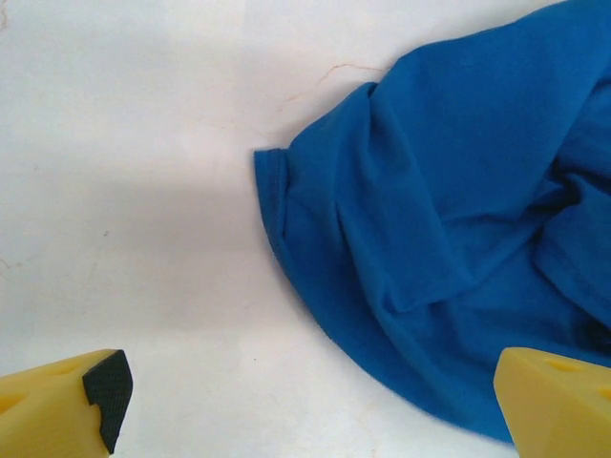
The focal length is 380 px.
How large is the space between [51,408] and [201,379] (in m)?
0.137

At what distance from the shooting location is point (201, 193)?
0.228m

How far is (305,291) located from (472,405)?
0.361 ft

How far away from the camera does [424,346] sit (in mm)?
214

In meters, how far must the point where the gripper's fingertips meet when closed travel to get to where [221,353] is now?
0.123

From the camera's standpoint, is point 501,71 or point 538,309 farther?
point 501,71

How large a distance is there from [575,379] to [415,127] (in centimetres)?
21.6

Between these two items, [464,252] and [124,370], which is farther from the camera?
[464,252]

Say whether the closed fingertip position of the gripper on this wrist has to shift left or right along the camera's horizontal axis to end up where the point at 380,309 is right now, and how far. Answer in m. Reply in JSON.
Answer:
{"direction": "right", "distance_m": 0.040}

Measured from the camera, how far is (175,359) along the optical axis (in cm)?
19.6

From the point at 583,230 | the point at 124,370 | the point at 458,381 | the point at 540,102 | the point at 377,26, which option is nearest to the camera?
the point at 124,370

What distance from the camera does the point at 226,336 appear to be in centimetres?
20.5

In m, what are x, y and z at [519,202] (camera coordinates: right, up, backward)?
(0.145, 0.017, -0.252)

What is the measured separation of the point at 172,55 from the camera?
254mm

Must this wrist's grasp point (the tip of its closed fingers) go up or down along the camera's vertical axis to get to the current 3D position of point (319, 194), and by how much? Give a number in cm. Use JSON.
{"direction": "up", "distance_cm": 5.5}

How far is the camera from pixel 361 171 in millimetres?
230

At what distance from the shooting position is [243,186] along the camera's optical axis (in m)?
0.236

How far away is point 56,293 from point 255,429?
0.410 feet

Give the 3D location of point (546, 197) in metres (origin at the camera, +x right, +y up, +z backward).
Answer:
(0.171, 0.022, -0.264)

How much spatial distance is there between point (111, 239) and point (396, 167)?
0.170 m

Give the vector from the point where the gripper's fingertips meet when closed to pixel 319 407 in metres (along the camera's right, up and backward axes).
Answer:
(0.006, -0.063, -0.111)

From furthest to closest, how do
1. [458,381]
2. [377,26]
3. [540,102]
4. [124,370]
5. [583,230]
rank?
[377,26]
[540,102]
[583,230]
[458,381]
[124,370]

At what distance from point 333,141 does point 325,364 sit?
0.130 meters

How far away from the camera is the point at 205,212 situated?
0.738ft

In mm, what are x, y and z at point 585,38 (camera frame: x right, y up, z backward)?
(215, 146, -286)

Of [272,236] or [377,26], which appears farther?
[377,26]

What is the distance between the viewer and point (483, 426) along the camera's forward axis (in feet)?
0.676
